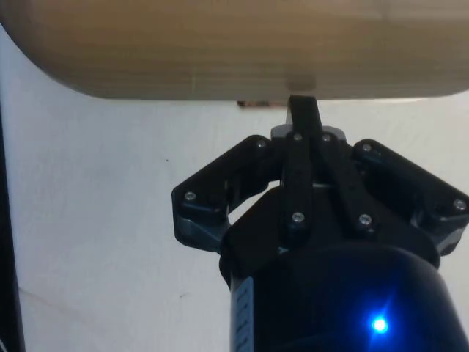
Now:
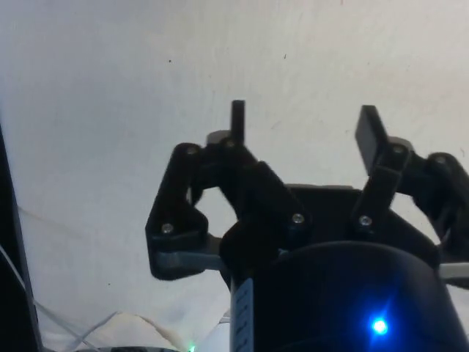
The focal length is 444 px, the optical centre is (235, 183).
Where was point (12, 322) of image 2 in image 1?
out of view
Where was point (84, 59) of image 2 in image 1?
[93, 159]
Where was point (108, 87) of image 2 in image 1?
[113, 183]
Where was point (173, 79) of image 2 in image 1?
[170, 175]
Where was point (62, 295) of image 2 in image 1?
out of view
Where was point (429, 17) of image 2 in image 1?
[389, 122]
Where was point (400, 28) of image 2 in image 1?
[365, 131]
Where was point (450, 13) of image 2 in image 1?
[407, 119]
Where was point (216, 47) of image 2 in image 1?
[208, 148]
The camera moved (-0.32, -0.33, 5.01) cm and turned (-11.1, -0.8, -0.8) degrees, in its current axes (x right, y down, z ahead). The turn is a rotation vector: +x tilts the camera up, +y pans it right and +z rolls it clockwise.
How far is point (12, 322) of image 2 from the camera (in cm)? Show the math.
Match in image 1: out of view, so can't triangulate
Depth by eye ~ 76.9 cm
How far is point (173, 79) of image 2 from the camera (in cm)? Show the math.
Match in image 1: (170, 175)
Lens distortion: small
Without the rotation = (170, 175) rotated by (11.1, 0.8, 0.8) degrees = (176, 87)
Shift in y = 87 - 79 = 8 px, too small to triangulate
Depth by eye ~ 47.8 cm
